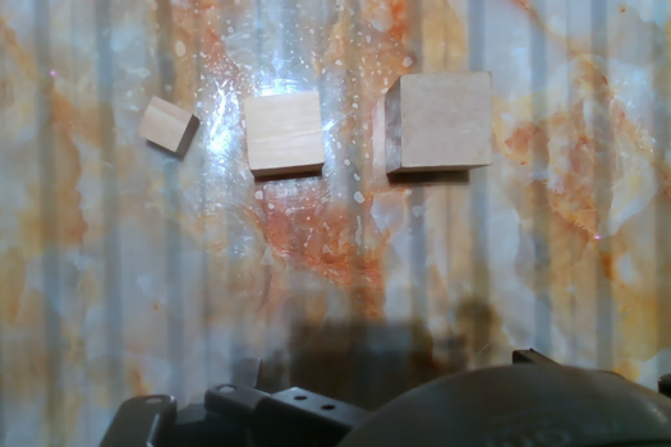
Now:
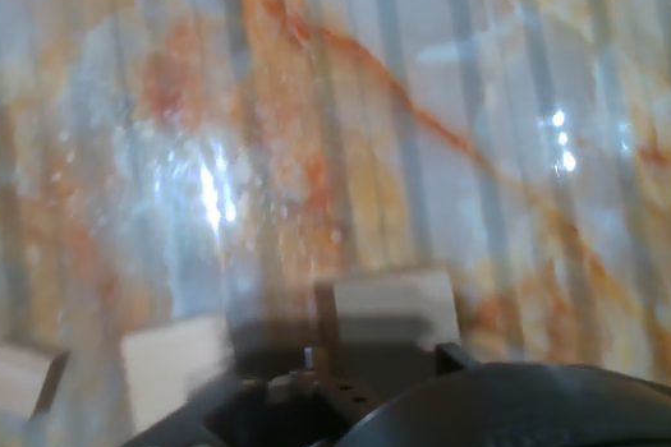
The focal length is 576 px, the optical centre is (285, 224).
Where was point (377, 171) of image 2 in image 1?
[447, 14]
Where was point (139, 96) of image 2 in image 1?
out of view
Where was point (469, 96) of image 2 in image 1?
out of view
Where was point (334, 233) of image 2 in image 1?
[405, 59]
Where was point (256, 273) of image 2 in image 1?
[341, 83]
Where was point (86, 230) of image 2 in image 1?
[219, 35]
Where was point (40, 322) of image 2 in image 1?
[181, 98]
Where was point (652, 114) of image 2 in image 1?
out of view
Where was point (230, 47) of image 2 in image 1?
out of view
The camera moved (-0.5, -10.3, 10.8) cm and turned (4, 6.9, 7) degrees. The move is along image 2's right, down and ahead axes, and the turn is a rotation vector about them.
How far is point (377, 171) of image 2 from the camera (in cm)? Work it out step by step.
In image 1: (447, 14)
Lens distortion: small
Corrected for the turn = (447, 14) rotated by (-4, -6.9, -7) degrees = (349, 50)
Parallax in y = 50 - 171 = -121 px
Pixels from centre = 50 - 224 = -174 px
Depth = (focal length * move down - pixels from centre * move ahead) / parallax = (576 * (-10.3) - (-174) * 10.8) / (-121) = (-5932.8 - (-1879.2)) / (-121) = -4053.6 / (-121) = 33.5 cm
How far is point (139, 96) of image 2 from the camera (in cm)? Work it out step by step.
In image 1: out of view, so can't triangulate
Depth by eye ~ 32.8 cm
